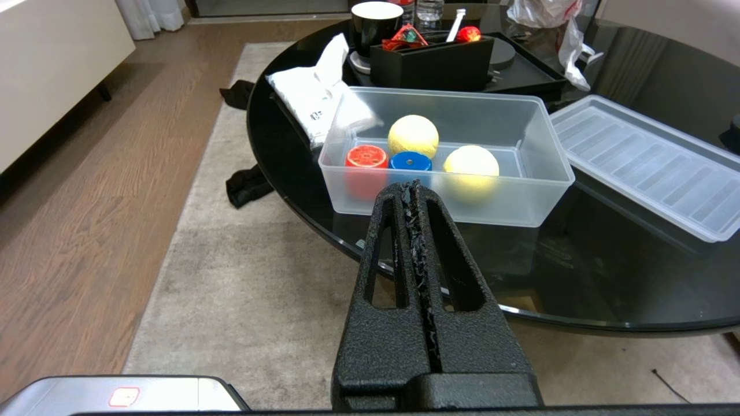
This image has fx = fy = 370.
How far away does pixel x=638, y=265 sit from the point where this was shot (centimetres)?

38.5 cm, roughly.

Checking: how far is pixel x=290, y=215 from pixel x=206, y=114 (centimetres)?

My estimate is 65.2 cm.

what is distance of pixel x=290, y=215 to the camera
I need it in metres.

Around 1.009 m.

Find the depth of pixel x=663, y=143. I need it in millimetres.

Around 529 mm.

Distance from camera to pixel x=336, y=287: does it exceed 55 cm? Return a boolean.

True

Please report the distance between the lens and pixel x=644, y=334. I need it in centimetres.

The depth is 34.0 cm.

